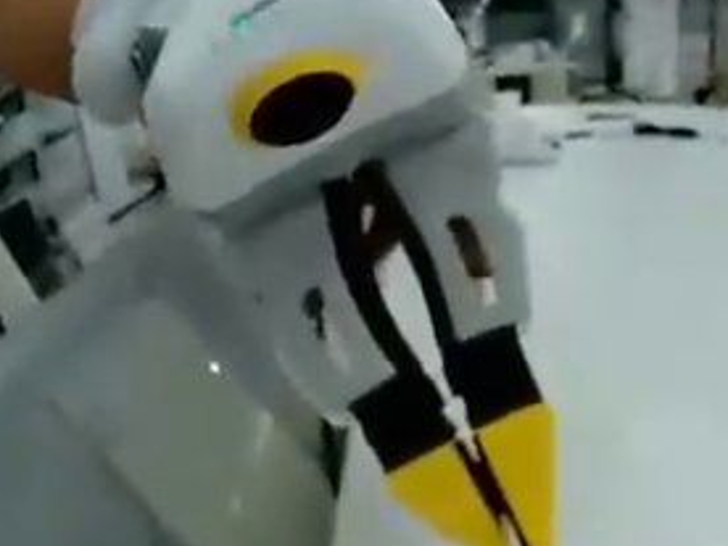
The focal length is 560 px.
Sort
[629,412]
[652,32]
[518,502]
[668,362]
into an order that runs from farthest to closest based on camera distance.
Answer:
1. [652,32]
2. [668,362]
3. [629,412]
4. [518,502]

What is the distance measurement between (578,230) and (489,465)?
17.56 inches

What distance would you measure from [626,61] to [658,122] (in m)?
3.743

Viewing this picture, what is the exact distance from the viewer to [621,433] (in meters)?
0.260

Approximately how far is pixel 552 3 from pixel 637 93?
1102mm

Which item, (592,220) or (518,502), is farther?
(592,220)

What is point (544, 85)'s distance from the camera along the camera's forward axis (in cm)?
436.7

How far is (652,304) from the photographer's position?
37.8cm

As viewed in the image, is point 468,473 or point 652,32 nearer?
point 468,473

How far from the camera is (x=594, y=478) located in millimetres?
236

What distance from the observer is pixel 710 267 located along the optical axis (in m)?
0.424

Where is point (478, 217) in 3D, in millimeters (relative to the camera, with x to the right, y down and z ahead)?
(30, -15, 148)

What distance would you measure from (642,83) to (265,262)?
4.987 meters

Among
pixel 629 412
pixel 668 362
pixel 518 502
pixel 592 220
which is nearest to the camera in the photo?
pixel 518 502

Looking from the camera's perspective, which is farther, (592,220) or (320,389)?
(592,220)

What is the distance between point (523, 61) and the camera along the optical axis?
4.495m

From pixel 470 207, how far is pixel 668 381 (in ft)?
0.734

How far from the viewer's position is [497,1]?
14.752 ft

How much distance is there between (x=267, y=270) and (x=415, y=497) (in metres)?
0.077

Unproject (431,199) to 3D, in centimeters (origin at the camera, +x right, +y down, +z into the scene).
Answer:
(1.7, -2.0, 14.9)

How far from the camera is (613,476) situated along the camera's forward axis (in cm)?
23.4

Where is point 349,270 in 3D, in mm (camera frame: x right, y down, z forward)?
(-4, -1, 155)

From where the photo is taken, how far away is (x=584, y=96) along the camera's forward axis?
4.491 metres
